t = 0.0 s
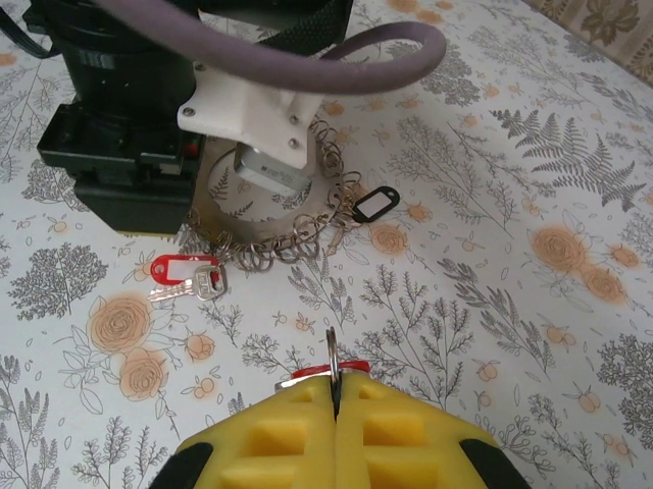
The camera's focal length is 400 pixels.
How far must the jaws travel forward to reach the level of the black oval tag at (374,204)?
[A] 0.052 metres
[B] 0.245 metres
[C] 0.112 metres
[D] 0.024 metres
B
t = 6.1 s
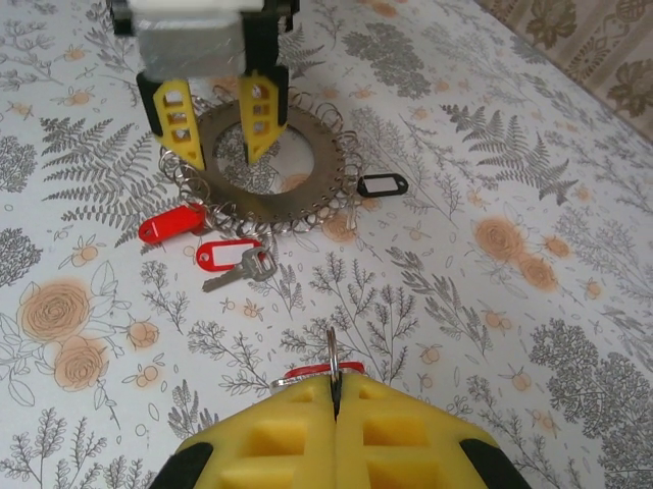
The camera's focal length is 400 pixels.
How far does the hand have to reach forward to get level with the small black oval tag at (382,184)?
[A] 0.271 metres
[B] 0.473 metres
A
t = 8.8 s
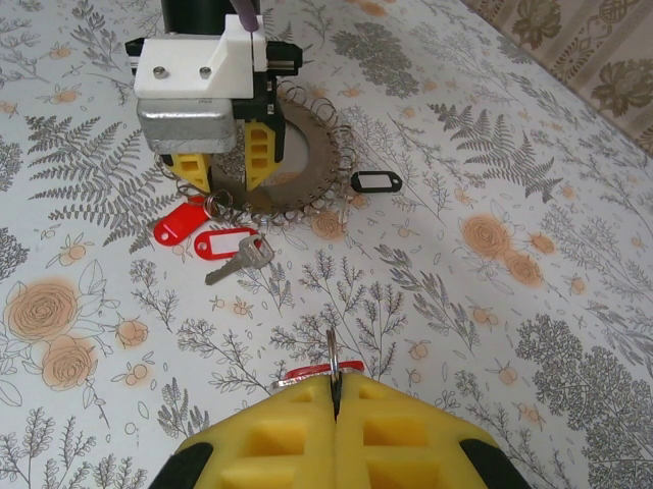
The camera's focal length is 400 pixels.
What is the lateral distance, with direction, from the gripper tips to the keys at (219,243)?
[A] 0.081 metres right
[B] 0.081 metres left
B
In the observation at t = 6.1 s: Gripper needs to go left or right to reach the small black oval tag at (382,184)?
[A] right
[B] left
A
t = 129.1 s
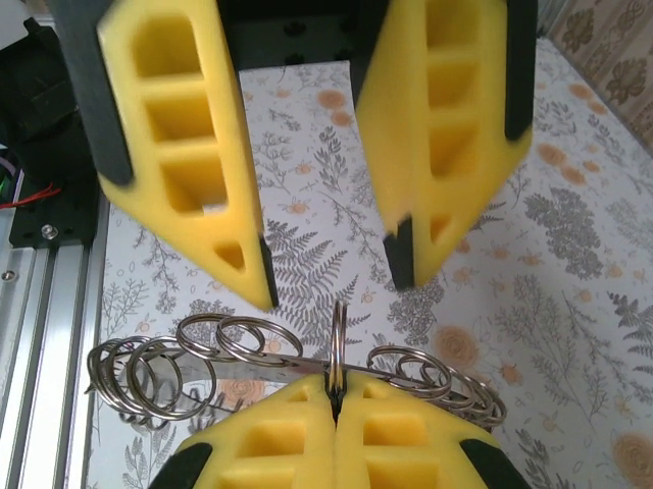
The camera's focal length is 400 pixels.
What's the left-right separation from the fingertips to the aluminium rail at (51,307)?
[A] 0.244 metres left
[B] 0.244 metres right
A
